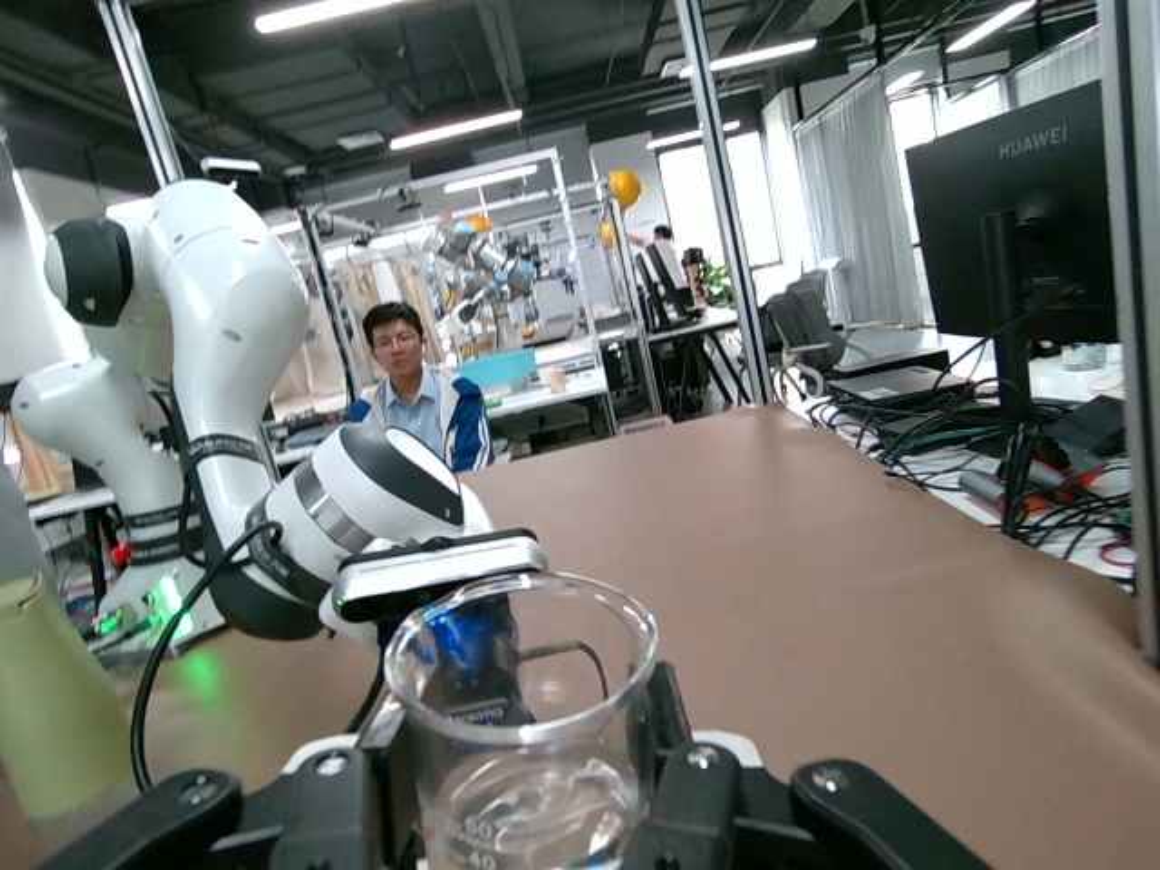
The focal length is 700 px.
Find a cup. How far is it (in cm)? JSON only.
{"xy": [517, 678], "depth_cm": 16.2}
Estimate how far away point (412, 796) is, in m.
0.136
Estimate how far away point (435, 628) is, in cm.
15.2
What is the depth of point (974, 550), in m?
0.701
